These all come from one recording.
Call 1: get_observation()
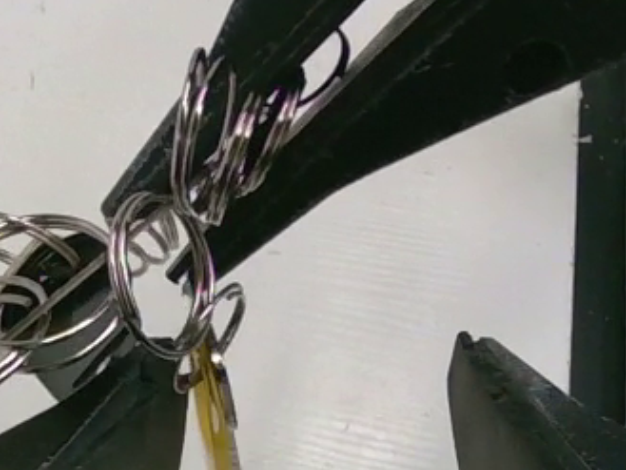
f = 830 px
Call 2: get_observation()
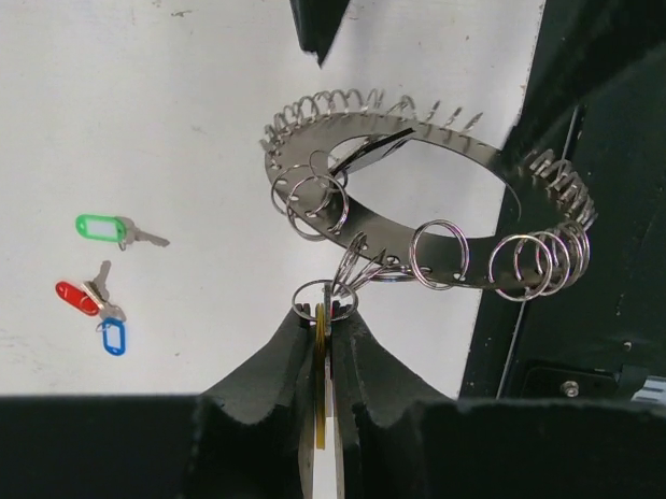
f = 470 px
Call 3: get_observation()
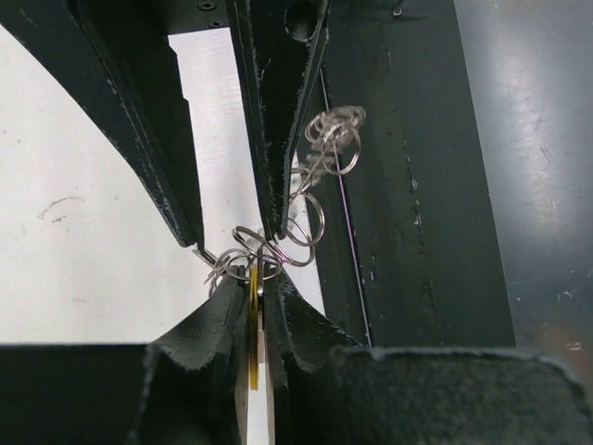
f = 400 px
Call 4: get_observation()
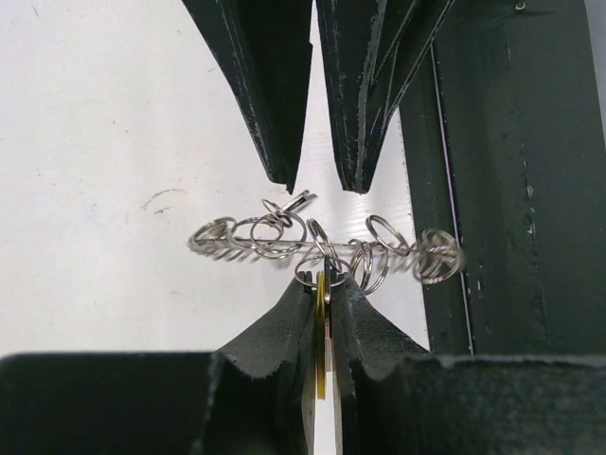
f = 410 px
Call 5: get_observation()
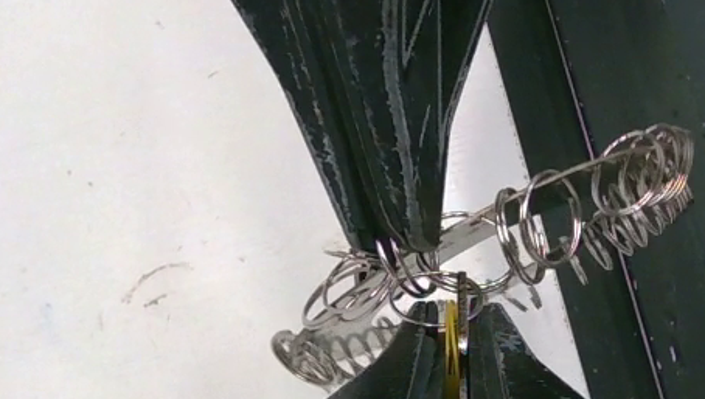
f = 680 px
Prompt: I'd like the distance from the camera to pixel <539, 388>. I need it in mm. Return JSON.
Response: {"estimate_mm": 89}

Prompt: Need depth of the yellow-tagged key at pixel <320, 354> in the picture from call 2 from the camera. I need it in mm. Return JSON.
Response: {"estimate_mm": 105}

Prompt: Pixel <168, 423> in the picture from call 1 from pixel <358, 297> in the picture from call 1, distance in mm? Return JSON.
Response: {"estimate_mm": 322}

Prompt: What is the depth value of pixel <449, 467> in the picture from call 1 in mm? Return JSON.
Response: {"estimate_mm": 401}

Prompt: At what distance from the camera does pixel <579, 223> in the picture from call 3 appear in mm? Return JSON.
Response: {"estimate_mm": 379}

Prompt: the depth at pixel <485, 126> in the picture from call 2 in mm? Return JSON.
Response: {"estimate_mm": 309}

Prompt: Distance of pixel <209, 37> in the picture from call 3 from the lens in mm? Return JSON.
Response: {"estimate_mm": 372}

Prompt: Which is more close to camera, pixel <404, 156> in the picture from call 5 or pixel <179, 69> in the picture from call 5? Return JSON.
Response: {"estimate": "pixel <404, 156> in the picture from call 5"}

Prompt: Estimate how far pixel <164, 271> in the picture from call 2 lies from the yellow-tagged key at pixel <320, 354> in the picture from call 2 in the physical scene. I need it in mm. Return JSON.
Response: {"estimate_mm": 343}

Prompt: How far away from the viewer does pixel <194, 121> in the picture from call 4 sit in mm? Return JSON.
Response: {"estimate_mm": 396}

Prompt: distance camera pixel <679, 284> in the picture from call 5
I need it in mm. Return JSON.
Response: {"estimate_mm": 334}

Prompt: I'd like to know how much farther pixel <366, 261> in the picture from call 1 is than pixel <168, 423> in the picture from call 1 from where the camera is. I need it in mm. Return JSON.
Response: {"estimate_mm": 330}

